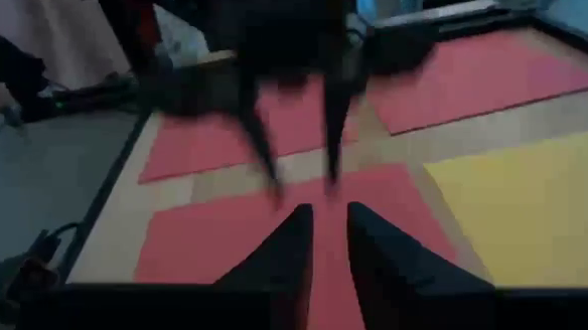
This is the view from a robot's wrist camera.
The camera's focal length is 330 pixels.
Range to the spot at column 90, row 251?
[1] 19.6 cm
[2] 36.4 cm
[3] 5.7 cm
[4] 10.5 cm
[2] 36.4 cm

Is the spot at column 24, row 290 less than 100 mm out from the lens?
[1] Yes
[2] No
[2] No

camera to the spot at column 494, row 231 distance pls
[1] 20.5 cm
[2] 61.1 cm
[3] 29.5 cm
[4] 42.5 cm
[3] 29.5 cm

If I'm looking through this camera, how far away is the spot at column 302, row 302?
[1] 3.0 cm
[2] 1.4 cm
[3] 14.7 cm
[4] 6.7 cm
[4] 6.7 cm

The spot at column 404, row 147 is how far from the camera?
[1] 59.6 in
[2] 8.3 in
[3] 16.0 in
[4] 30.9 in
[3] 16.0 in

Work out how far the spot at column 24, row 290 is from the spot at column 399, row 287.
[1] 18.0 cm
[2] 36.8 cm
[2] 36.8 cm

